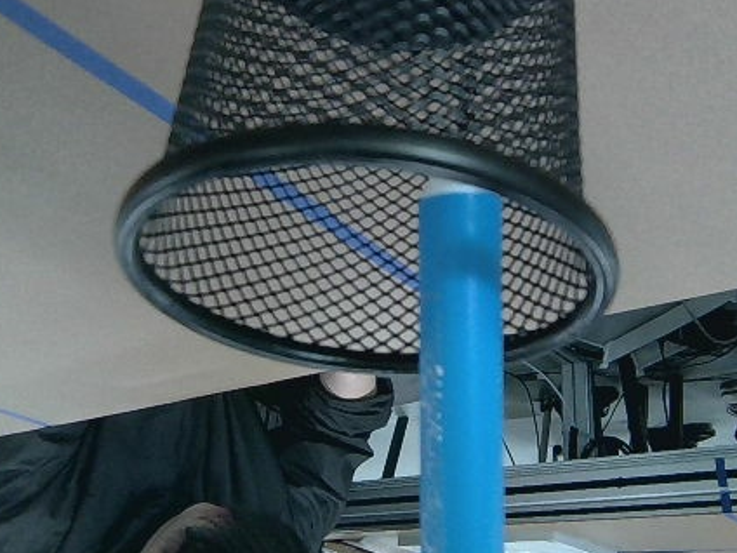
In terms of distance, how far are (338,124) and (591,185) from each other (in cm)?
19.1

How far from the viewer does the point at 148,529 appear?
912 mm

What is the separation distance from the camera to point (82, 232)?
34.8 cm

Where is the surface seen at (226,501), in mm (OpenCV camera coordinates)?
(-172, 275, 989)

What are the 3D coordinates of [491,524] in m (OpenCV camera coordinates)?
(0.020, 0.039, 0.128)

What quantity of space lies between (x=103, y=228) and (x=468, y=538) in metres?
0.258

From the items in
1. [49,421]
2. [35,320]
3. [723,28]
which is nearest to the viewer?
[723,28]

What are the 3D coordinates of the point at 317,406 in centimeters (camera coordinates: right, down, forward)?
(-7.1, 17.9, 111.4)

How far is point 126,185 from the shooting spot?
309 millimetres

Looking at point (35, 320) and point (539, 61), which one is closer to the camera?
point (539, 61)

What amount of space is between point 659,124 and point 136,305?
275mm

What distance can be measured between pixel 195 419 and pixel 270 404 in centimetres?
15.1

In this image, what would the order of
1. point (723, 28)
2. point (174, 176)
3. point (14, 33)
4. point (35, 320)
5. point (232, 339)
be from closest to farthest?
point (174, 176)
point (232, 339)
point (723, 28)
point (14, 33)
point (35, 320)

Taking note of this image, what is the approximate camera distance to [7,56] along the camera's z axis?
246 mm

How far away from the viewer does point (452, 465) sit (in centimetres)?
12.7

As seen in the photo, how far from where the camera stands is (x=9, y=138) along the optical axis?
0.942 ft

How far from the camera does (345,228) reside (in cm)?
18.5

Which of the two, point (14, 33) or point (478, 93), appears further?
point (14, 33)

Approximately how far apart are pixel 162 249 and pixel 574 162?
3.08 inches

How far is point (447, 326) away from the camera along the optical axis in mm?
126

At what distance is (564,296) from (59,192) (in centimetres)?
22.9

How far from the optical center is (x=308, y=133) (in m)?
0.109

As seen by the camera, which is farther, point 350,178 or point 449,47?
point 350,178
